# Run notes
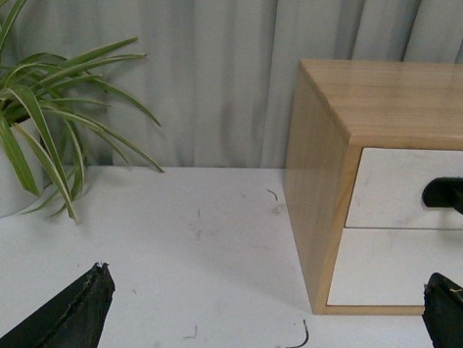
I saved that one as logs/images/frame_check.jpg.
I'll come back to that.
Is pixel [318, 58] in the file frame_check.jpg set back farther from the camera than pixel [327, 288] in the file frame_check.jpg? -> yes
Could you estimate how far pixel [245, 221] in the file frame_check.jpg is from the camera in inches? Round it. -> 22 inches
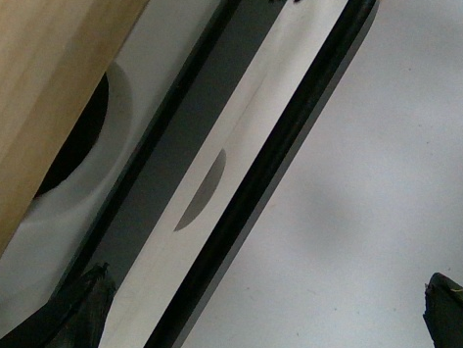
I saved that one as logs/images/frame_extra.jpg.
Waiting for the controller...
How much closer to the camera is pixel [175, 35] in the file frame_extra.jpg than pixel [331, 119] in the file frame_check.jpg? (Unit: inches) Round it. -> 11 inches
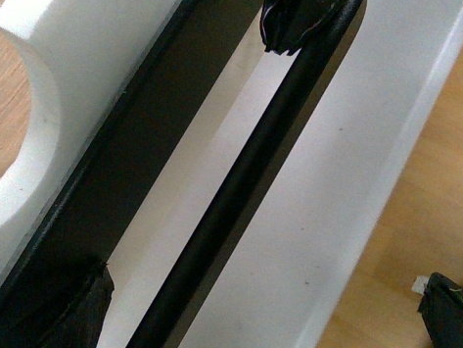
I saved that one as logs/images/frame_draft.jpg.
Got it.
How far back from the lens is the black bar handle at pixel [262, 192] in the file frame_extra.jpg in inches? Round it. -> 4 inches
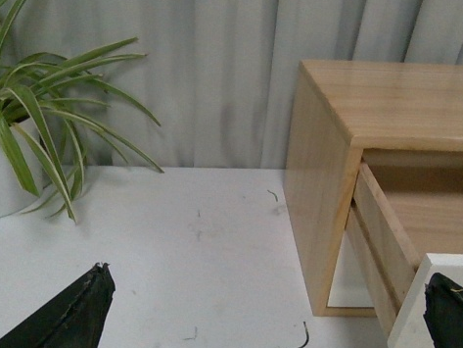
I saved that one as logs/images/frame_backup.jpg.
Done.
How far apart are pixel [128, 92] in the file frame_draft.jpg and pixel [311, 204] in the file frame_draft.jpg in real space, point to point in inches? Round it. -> 8 inches
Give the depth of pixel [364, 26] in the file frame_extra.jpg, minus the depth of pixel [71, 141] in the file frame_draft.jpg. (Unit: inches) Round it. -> 1 inch
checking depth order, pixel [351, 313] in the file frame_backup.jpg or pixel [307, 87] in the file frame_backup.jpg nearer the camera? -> pixel [351, 313] in the file frame_backup.jpg
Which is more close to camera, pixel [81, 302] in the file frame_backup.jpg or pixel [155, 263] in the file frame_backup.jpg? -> pixel [81, 302] in the file frame_backup.jpg
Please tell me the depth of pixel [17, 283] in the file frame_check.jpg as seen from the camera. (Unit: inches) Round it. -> 17 inches
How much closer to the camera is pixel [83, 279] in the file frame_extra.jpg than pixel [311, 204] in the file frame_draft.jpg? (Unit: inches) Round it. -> 7 inches
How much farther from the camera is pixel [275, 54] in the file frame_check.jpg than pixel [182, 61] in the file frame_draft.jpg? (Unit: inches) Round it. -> 19 inches
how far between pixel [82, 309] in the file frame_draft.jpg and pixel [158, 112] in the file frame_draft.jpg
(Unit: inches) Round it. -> 2 inches
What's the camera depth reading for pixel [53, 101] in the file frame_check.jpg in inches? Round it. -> 21 inches
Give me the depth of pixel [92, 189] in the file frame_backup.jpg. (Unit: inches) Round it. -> 24 inches
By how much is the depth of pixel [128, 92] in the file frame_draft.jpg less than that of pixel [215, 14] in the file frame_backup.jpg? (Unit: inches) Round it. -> 19 inches
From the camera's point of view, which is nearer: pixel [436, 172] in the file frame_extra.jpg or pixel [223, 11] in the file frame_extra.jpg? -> pixel [223, 11] in the file frame_extra.jpg
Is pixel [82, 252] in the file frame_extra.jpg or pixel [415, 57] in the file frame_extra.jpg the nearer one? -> pixel [82, 252] in the file frame_extra.jpg
